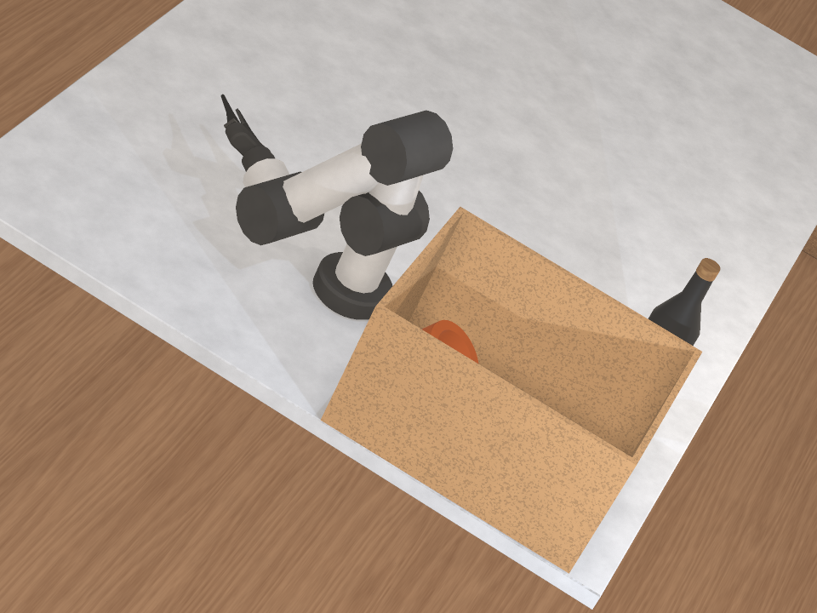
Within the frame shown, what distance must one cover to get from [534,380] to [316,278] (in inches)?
13.86

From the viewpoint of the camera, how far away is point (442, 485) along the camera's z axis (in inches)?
119.32

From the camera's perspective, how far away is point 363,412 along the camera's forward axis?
3.02 metres

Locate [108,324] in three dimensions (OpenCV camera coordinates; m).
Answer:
(-0.596, 0.036, 4.410)

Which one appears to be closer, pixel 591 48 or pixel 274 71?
pixel 274 71

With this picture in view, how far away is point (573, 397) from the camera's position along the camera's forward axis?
3236 millimetres

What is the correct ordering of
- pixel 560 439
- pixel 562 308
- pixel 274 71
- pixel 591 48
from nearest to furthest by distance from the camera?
pixel 560 439 → pixel 562 308 → pixel 274 71 → pixel 591 48

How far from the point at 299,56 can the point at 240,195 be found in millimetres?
560

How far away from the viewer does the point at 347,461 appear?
4373 mm

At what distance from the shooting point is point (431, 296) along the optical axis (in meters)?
3.25

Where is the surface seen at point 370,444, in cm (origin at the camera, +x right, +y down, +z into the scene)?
(-5.2, 19.0, 304.7)

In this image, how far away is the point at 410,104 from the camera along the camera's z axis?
12.195 feet

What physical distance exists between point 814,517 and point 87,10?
2.02 meters

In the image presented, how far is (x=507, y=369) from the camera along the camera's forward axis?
10.690 ft

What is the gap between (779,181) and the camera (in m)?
3.97

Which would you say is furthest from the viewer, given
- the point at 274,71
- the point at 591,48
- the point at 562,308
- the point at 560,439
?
the point at 591,48

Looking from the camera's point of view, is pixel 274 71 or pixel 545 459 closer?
pixel 545 459

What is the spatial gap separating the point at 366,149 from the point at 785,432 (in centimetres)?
211.8

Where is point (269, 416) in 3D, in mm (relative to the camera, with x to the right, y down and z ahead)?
(-275, 218, 4385)

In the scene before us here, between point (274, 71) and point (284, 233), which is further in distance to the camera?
point (274, 71)

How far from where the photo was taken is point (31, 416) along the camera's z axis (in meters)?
4.15

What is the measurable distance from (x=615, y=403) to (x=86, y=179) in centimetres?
84.1

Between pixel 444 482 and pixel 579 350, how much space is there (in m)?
0.31
